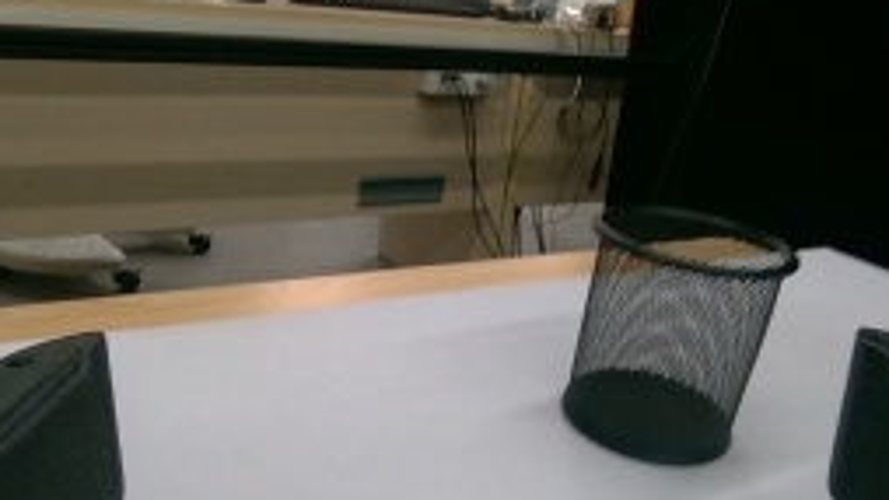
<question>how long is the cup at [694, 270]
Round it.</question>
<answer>Roughly 12cm at its longest.</answer>
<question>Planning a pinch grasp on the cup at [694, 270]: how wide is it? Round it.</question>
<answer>Approximately 7cm.</answer>
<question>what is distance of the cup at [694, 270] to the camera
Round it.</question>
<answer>Maybe 31cm.</answer>
